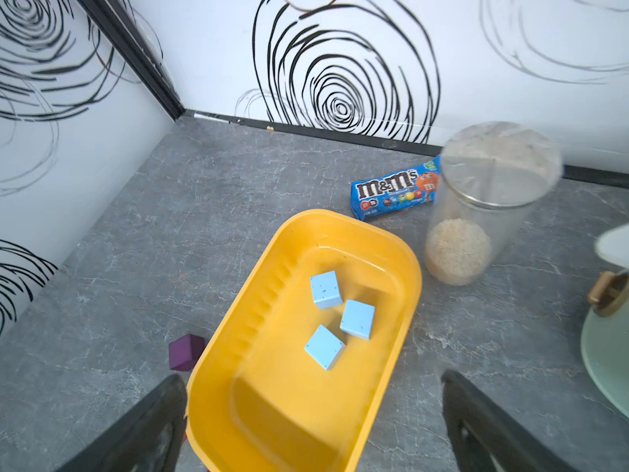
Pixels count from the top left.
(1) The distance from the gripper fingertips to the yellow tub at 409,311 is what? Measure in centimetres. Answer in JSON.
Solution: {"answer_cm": 15.8}
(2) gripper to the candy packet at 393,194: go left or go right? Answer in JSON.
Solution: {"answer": "right"}
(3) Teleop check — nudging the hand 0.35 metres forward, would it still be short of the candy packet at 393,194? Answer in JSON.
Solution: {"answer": false}
